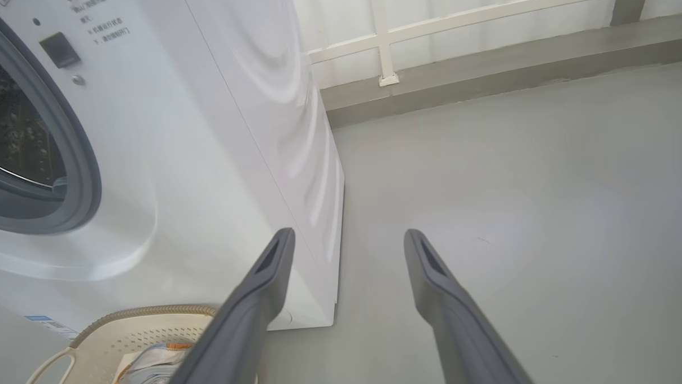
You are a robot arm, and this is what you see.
What's the depth of the spot at pixel (601, 307) in this frame?
That's 37.9 centimetres.
Say the depth of the spot at pixel (300, 159).
I'd estimate 42.0 centimetres.
Is the spot at pixel (449, 341) nearer to the point the photo was taken from than the spot at pixel (373, 248)? (yes/no)
yes
How far back from the lens is the spot at pixel (322, 187)?
52.4 centimetres.
